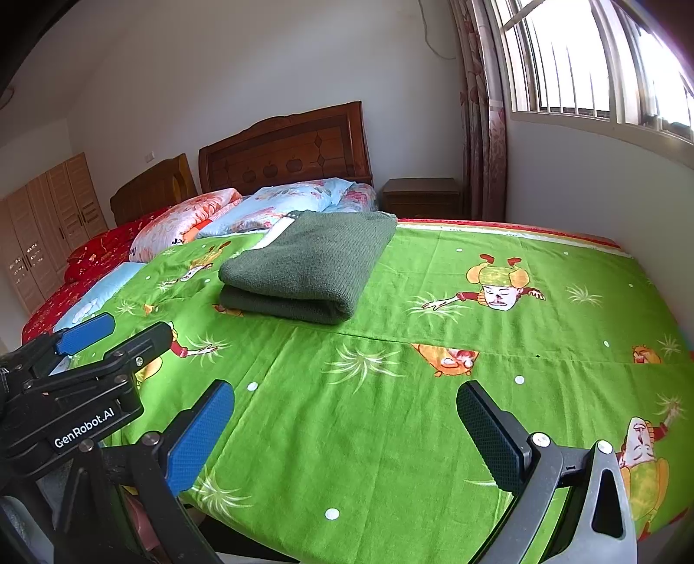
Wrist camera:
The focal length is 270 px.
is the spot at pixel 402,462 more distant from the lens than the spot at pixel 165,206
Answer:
no
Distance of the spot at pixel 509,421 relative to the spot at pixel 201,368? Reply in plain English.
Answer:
The straight-line distance between the spot at pixel 201,368 and the spot at pixel 509,421 is 0.321m.
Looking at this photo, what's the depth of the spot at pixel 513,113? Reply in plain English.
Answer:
Looking through the camera, the spot at pixel 513,113 is about 0.793m away.
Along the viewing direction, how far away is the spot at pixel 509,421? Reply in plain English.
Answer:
The distance from the camera to the spot at pixel 509,421 is 0.073m.
